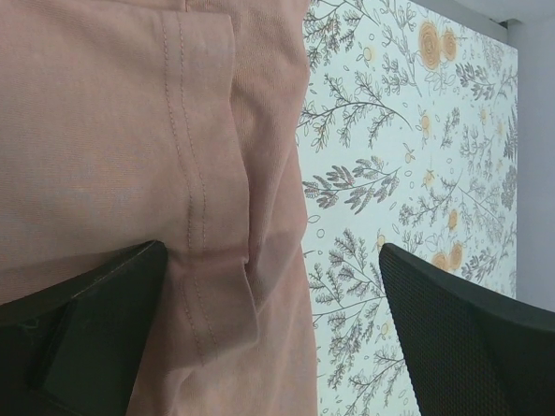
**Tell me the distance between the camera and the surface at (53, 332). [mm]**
approximately 76 mm

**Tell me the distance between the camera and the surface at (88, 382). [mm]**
approximately 90 mm

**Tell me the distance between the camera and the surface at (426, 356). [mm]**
approximately 104 mm

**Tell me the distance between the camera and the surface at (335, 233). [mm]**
approximately 234 mm

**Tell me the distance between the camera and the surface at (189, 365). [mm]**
approximately 146 mm

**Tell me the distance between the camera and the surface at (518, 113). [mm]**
approximately 504 mm

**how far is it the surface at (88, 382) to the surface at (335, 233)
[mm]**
approximately 169 mm

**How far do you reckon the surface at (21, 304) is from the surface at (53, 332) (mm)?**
approximately 13 mm

